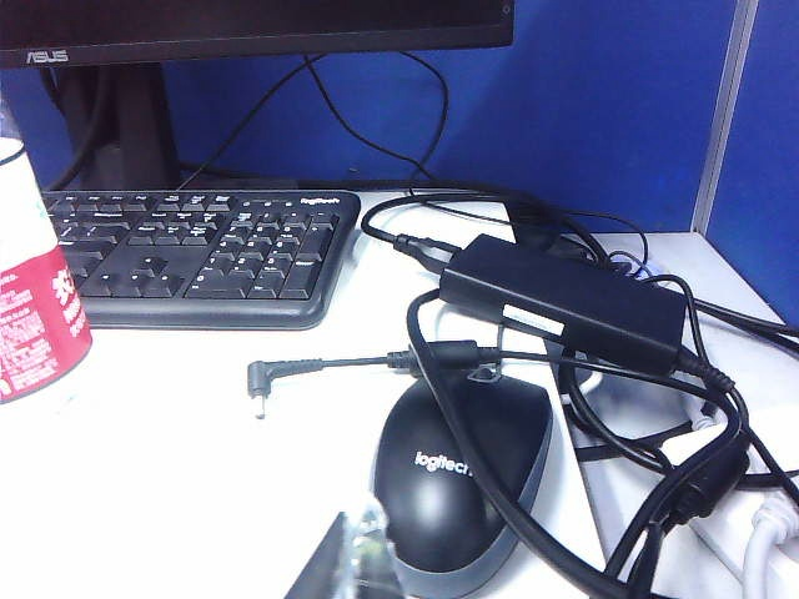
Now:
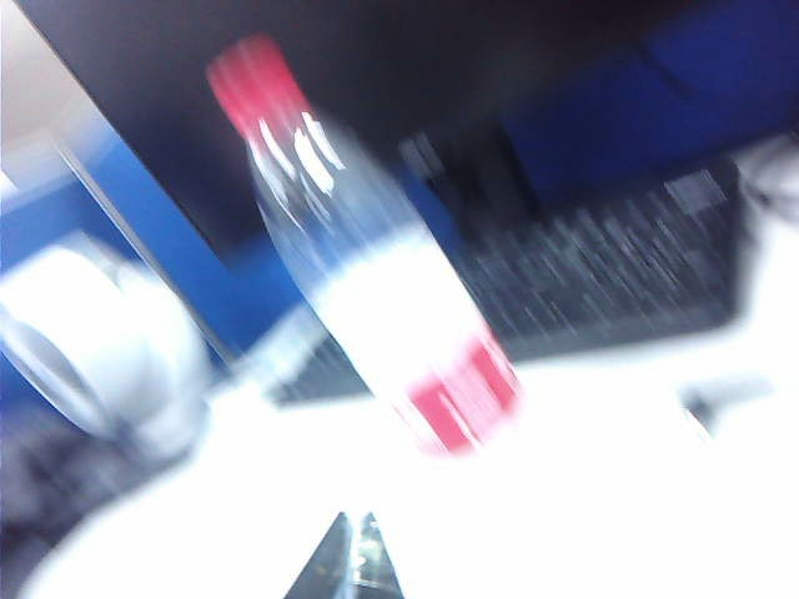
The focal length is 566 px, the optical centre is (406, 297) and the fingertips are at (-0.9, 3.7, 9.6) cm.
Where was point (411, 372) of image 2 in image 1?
out of view
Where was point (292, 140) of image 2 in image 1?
out of view
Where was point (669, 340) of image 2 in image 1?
[262, 332]
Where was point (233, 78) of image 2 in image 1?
out of view
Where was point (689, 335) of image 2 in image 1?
[281, 331]
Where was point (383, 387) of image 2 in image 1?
out of view
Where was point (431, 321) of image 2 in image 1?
out of view
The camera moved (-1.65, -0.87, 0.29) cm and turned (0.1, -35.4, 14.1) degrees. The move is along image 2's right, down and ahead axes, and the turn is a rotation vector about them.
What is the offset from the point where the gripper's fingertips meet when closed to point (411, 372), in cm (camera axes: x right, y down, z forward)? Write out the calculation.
In image 1: out of view, so can't triangulate
Depth by eye ≈ 18.4 cm
Right of the camera = (x − centre x) × depth / focal length = (411 − 406) × 18.4 / 566 = 0.2 cm
Down from the camera = (y − centre y) × depth / focal length = (372 − 297) × 18.4 / 566 = 2.4 cm
From the fingertips = (right, down, depth) − fingertips = (0.2, 2.4, 18.4) − (-0.9, 3.7, 9.6) = (1.1, -1.3, 8.8) cm
Between the fingers? no
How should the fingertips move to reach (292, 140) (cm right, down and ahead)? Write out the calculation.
In image 1: out of view, so can't triangulate
Depth by eye ≈ 16.7 cm
Right of the camera = (x − centre x) × depth / focal length = (292 − 406) × 16.7 / 566 = -3.4 cm
Down from the camera = (y − centre y) × depth / focal length = (140 − 297) × 16.7 / 566 = -4.6 cm
From the fingertips = (right, down, depth) − fingertips = (-3.4, -4.6, 16.7) − (-0.9, 3.7, 9.6) = (-2.5, -8.3, 7.1) cm
Between the fingers? no
